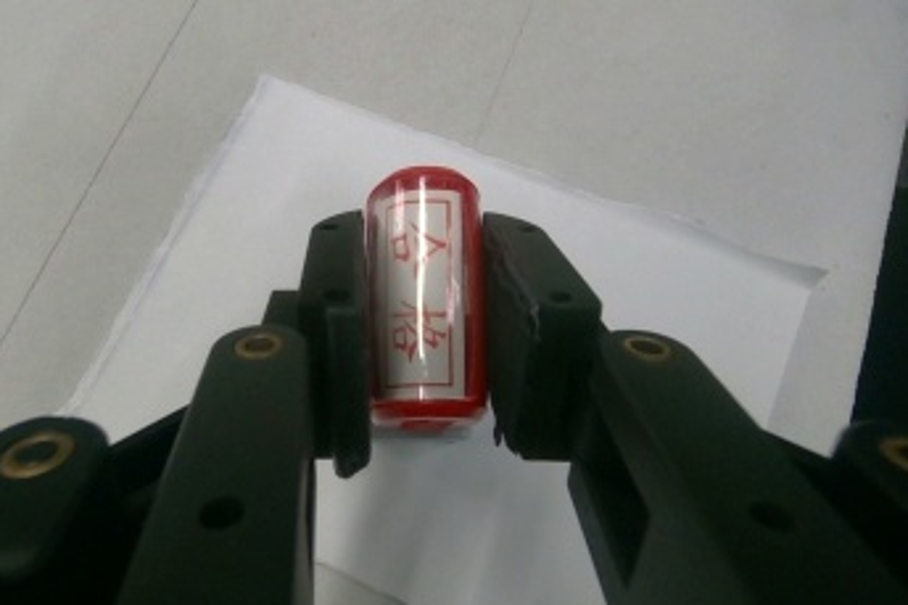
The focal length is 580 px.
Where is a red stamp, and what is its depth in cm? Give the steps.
Pixel: (426, 299)
Edges: (421, 167), (430, 428)
Size in pixels = √((430 − 421)² + (428 − 167)²) = 261 px
True size ≈ 4.8 cm
Distance from the camera = focal length × true size ÷ size in pixels = 580 × 4.8 ÷ 261 = 10.7 cm
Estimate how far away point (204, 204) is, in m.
0.15
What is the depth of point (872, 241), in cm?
14.7
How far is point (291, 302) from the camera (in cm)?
9.6
